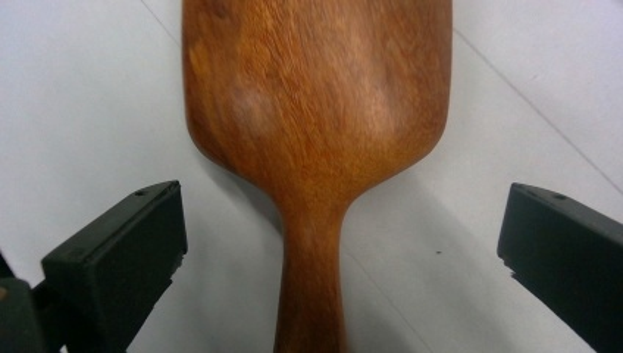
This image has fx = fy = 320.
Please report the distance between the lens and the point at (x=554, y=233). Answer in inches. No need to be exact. The camera is 3 in from the point at (x=554, y=233).
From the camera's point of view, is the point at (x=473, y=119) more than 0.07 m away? Yes.
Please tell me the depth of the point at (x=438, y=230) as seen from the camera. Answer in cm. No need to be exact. The camera is 12 cm from the point at (x=438, y=230).
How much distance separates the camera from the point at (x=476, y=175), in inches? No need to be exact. Roughly 5 in from the viewpoint.
